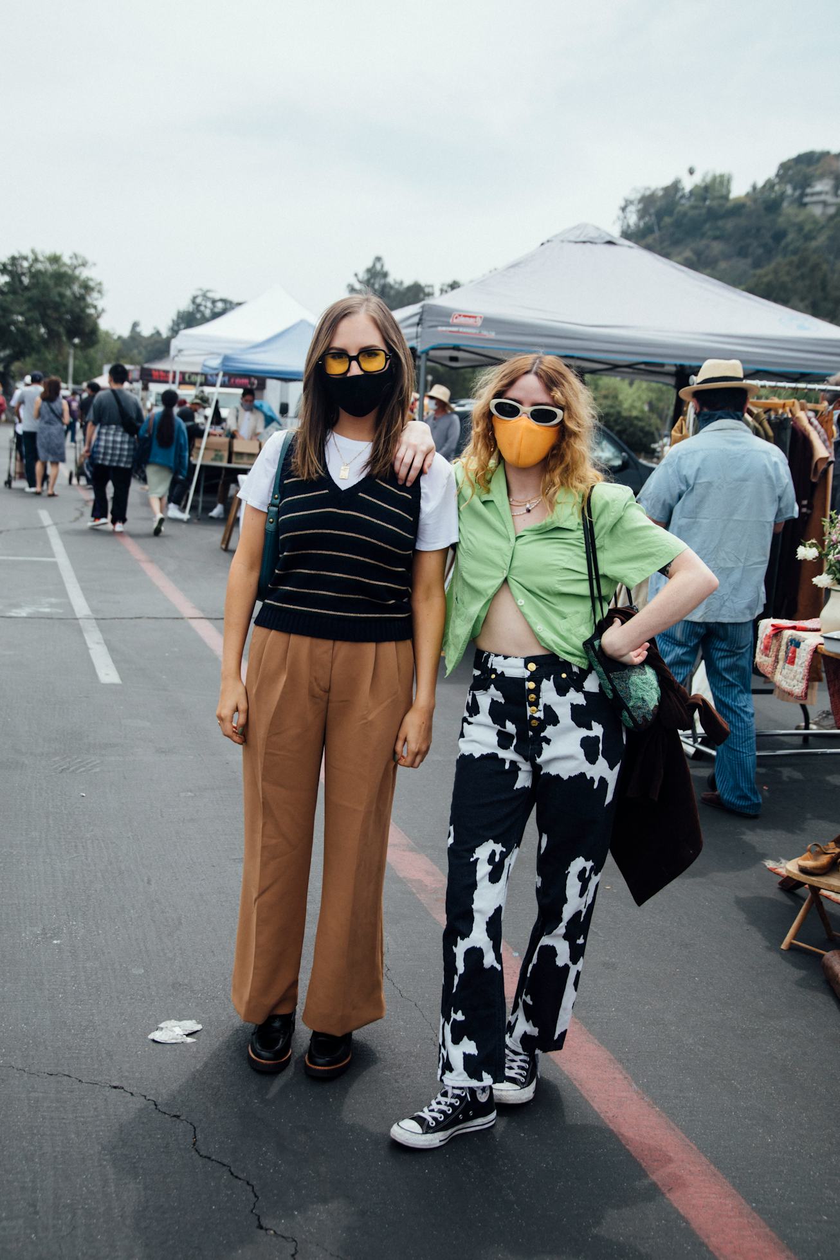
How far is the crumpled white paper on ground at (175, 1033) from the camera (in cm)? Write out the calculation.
Edges: (147, 1036), (202, 1026)
Real size: about 15.1 cm
Size in pixels = sqrt((202 - 147)^2 + (1036 - 1026)^2) = 56 px
Focal length: about 1070 px
Depth = focal length * real size / size in pixels = 1070 * 15.1 / 56 = 288.5 cm
